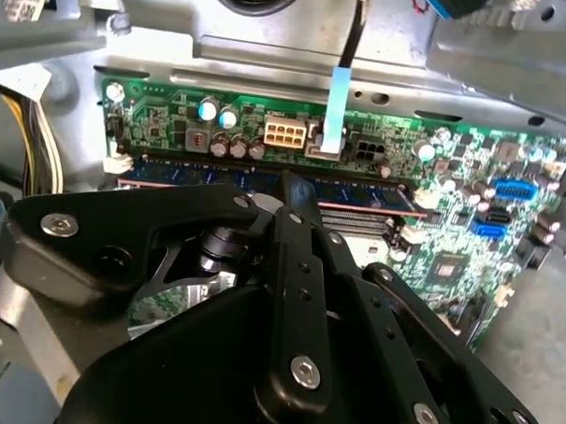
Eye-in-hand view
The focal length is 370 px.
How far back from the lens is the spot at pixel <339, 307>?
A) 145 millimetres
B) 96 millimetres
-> B
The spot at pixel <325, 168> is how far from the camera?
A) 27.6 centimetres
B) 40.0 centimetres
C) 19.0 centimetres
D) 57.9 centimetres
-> C
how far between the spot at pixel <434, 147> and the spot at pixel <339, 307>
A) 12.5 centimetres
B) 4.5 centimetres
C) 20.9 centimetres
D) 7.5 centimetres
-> A
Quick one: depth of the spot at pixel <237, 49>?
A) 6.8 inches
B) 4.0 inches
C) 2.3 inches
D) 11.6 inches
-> A
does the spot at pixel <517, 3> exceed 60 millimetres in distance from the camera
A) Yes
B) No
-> A
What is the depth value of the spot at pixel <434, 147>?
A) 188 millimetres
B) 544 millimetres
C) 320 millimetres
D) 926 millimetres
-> A
